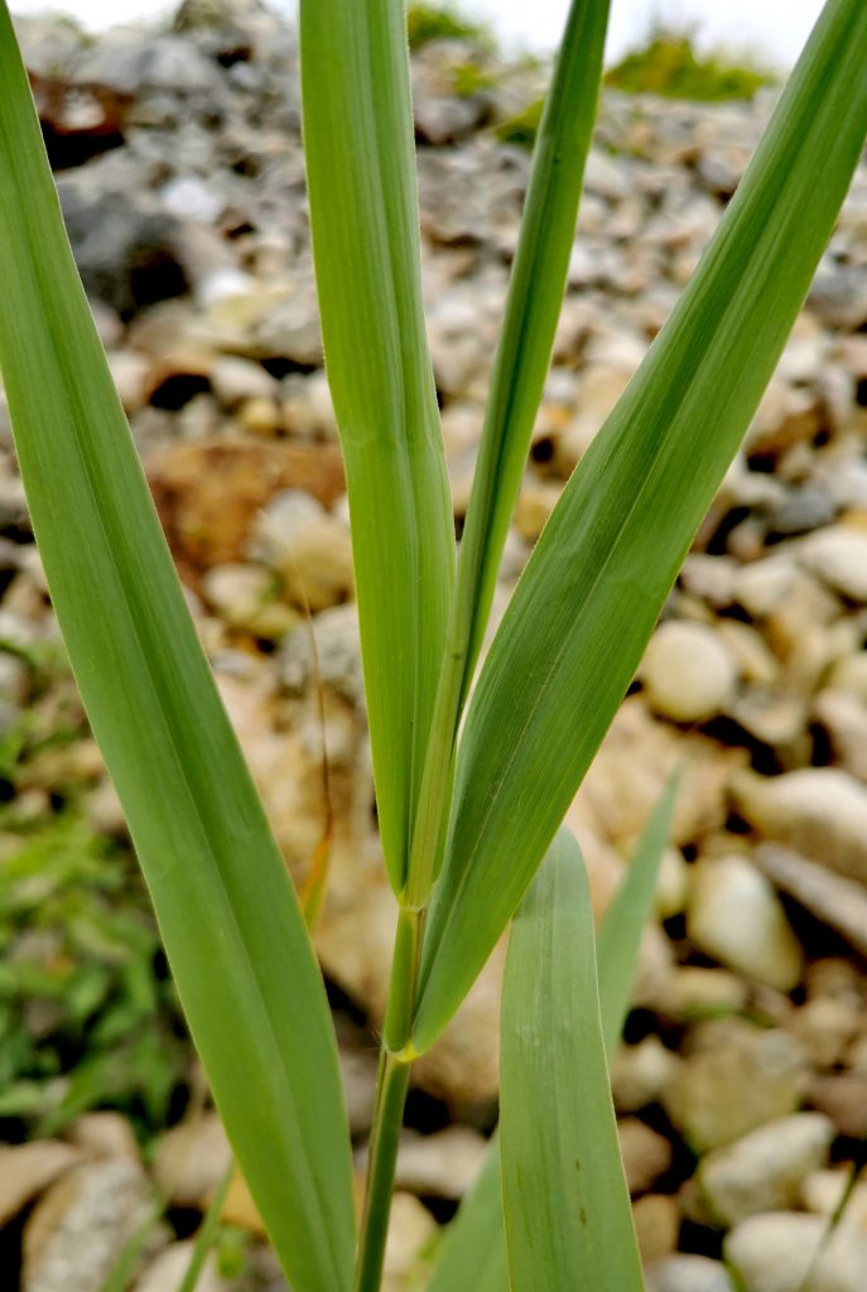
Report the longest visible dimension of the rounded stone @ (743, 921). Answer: 2.5 inches
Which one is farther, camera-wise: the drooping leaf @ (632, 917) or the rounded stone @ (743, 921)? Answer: the rounded stone
